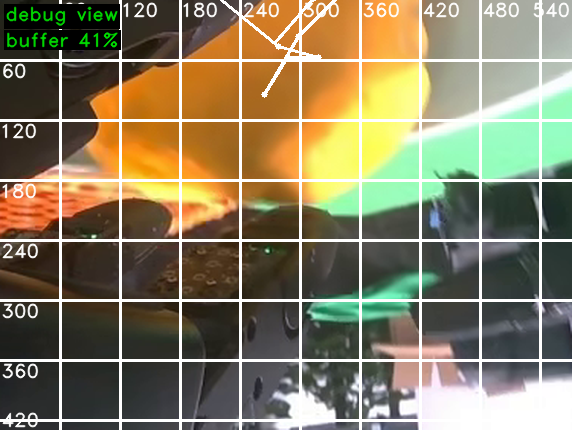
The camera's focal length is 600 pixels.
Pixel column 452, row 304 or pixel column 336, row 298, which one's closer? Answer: pixel column 452, row 304
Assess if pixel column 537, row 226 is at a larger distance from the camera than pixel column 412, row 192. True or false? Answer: False.
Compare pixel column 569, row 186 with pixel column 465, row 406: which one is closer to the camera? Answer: pixel column 569, row 186
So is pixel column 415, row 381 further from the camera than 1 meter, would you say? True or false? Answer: True.
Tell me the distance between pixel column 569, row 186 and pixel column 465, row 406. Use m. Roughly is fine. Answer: 2.58
